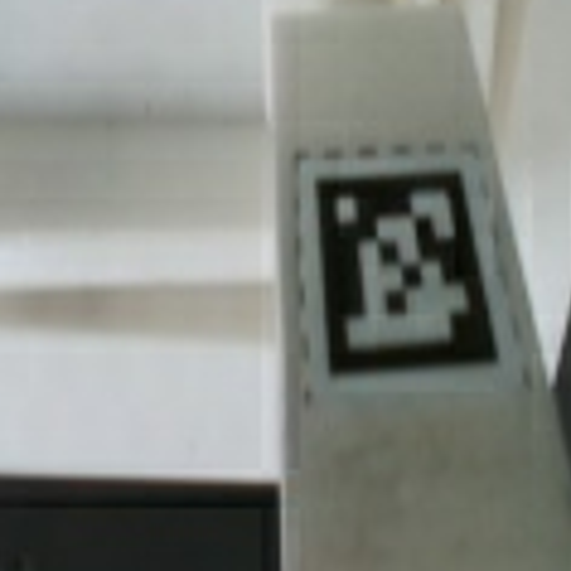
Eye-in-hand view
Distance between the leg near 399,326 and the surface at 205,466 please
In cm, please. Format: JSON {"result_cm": 7.9}
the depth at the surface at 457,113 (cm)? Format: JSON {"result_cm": 10.7}
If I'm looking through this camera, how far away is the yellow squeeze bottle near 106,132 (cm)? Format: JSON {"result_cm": null}
